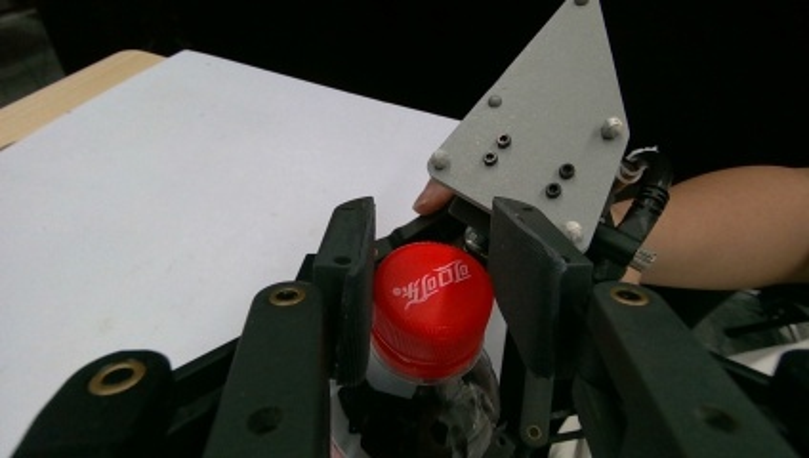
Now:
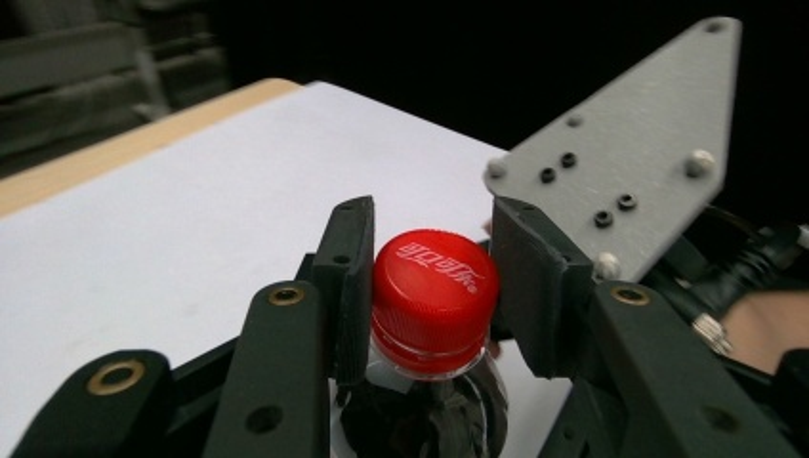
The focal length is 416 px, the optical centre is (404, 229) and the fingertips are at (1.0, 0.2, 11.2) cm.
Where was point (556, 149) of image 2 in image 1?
[488, 132]
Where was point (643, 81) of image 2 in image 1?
[541, 56]
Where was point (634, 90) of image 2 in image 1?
[536, 66]
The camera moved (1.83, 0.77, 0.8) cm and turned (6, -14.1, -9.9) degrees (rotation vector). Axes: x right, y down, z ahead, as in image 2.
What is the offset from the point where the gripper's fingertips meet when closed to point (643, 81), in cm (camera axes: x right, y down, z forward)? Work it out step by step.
Same point in image 1: (541, 56)
Lens distortion: small
Corrected for the turn = (541, 56) rotated by (-6, 14.1, 9.9) degrees = (687, 124)
Disparity in x = 687 - 643 = 44 px
Pixels from centre = 687 - 404 = 283 px
Depth = (focal length * move right - pixels from centre * move ahead) / disparity = (416 * 1.83 - 283 * 0.8) / 44 = (761.28 - 226.4) / 44 = 534.88 / 44 = 12.2 cm
Right of the camera = (x - centre x) * depth / focal length = (643 - 404) * 12.2 / 416 = 7.0 cm
Down from the camera = (y - centre y) * depth / focal length = (81 - 229) * 12.2 / 416 = -4.3 cm
Offset = (right, down, depth) - fingertips = (7.0, -4.3, 12.2) - (1.0, 0.2, 11.2) = (6.0, -4.5, 1.0) cm
Between the fingers? no
